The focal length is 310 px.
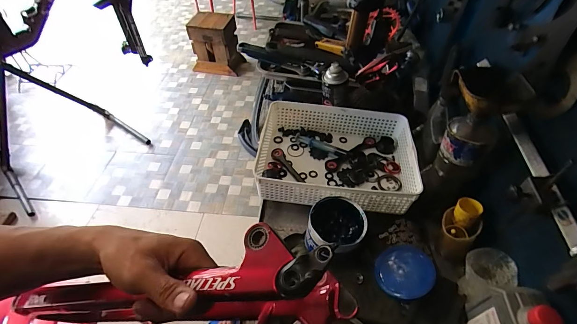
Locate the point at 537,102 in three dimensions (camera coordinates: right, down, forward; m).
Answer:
(0.346, -0.083, 0.429)

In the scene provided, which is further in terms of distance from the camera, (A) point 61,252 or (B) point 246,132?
(B) point 246,132

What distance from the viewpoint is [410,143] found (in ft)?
2.226

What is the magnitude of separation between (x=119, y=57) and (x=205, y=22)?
0.776 metres

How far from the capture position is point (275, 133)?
0.779 meters

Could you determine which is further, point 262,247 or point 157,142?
point 157,142

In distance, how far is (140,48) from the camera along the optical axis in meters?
1.818

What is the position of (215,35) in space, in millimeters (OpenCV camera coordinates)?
(-561, -969, 2359)

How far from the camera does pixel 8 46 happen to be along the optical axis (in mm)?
1349

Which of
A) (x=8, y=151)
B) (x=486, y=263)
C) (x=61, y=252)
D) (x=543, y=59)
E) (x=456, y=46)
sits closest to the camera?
(x=61, y=252)

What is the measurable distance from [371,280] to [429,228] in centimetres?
16.8

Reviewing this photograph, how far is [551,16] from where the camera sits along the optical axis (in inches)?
16.64

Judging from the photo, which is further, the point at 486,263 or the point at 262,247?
the point at 486,263

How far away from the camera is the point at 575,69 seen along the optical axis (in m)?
0.382

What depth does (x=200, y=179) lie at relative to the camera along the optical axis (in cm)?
184.2

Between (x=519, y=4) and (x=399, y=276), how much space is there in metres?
0.484

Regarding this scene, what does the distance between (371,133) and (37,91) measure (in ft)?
8.464

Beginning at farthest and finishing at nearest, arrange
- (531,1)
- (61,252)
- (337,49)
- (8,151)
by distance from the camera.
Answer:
(8,151)
(337,49)
(531,1)
(61,252)

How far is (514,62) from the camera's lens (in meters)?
0.479

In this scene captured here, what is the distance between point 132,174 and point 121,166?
0.316 feet

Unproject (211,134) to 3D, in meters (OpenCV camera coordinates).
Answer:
(-0.531, -0.189, 2.123)

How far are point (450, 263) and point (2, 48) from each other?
186.2 cm

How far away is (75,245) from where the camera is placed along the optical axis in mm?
300
